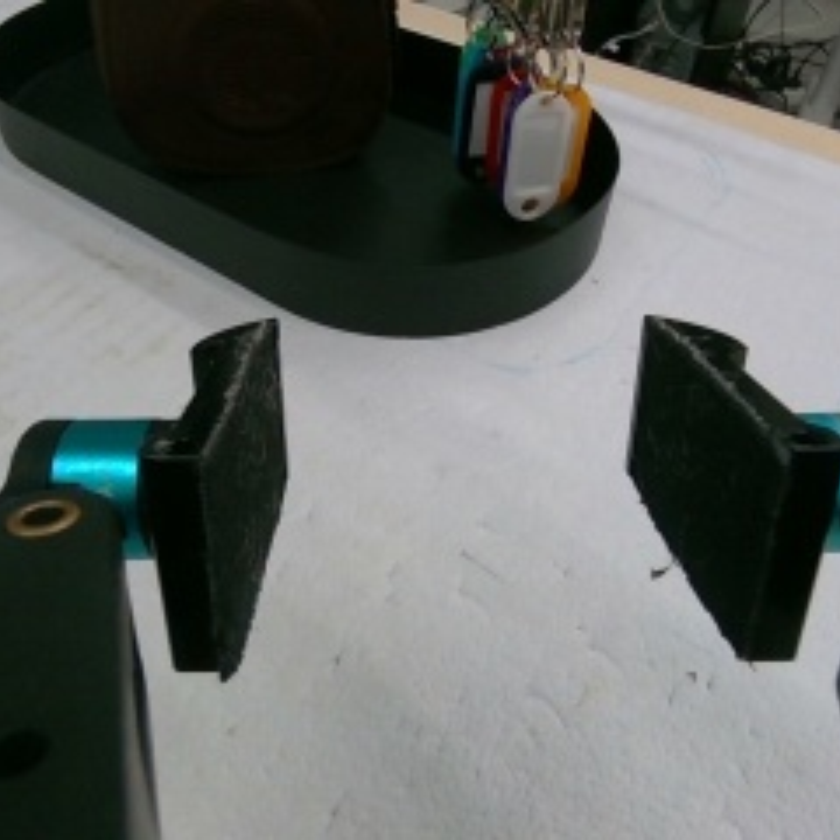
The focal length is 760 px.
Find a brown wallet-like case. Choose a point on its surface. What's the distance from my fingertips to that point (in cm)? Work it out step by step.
Where the fingertips would meet: at (458, 463), depth ≈ 11.2 cm
Brown wallet-like case: at (243, 68), depth ≈ 28.5 cm
Ahead = object depth - fingertip depth = 28.5 - 11.2 = 17.3 cm
Right of the fingertips ≈ -6.7 cm
Down from the fingertips ≈ -13.8 cm
Total distance = √(ahead² + right² + down²) = √(17.3² + (-6.7)² + (-13.8)²) = 23.1 cm
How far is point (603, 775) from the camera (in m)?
0.163
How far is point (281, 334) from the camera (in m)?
0.255
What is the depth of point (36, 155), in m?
0.310
